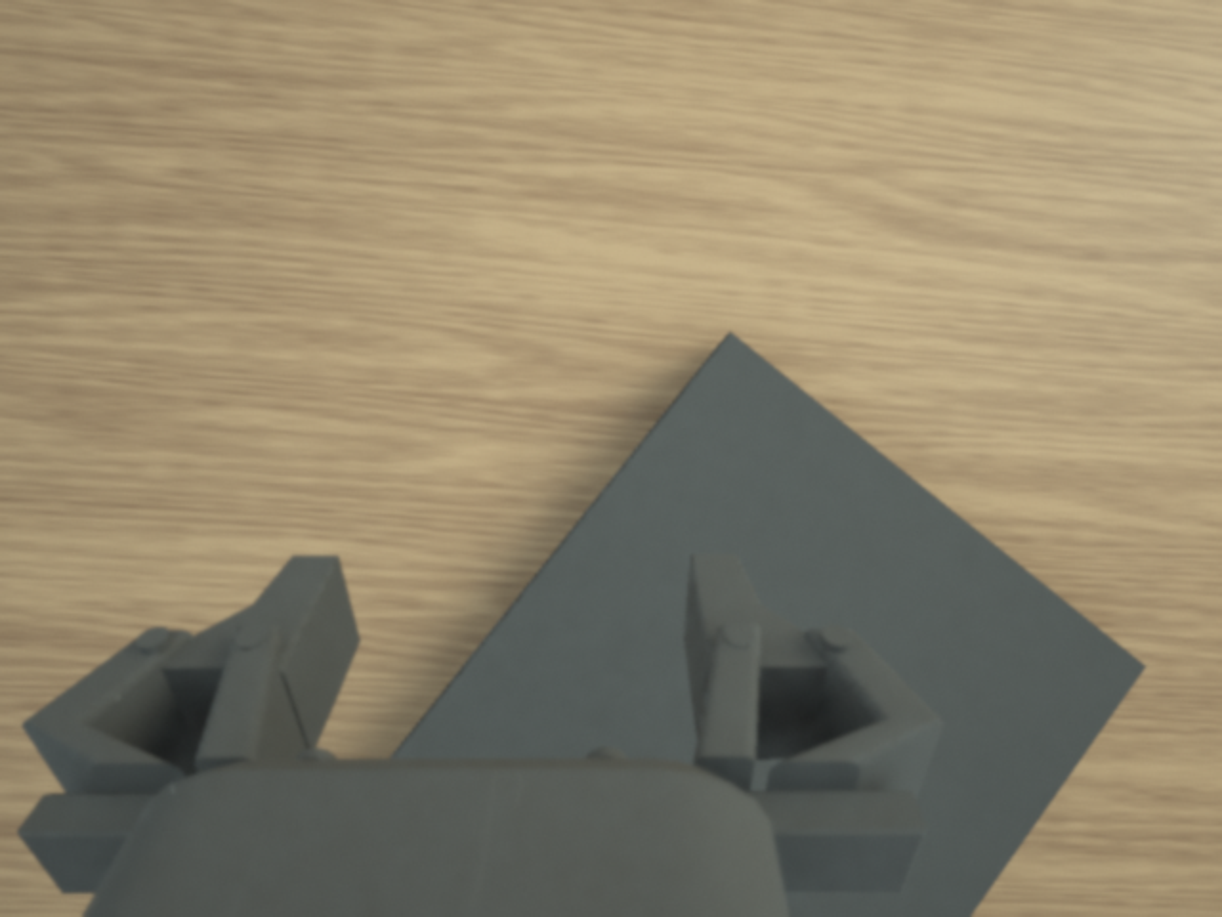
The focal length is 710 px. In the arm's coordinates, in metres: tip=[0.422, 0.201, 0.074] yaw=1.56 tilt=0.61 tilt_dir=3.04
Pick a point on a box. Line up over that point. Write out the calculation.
Box: at (812, 570)
Where the gripper would land, going straight down: (543, 548)
Offset right in the image ≈ 0.097 m
Offset up in the image ≈ -0.007 m
Image right, in the arm's axes = (cos(yaw), sin(yaw)) = (cos(1.56), sin(1.56)) = (0.011, 1.000)
Image up, in the arm's axes = (-sin(yaw), cos(yaw)) = (-1.000, 0.011)
Move = offset right · image right + offset up · image up = 0.097 · (0.011, 1.000) + (-0.007) · (-1.000, 0.011) = (0.008, 0.097) m
Goal = tip + move = (0.422, 0.201) + (0.008, 0.097) = (0.430, 0.298) m
Distance to move = √(0.008² + 0.097²) = 0.097 m
Lined up before the move (within 0.02 m)? 0.097 ≥ 0.02, so no
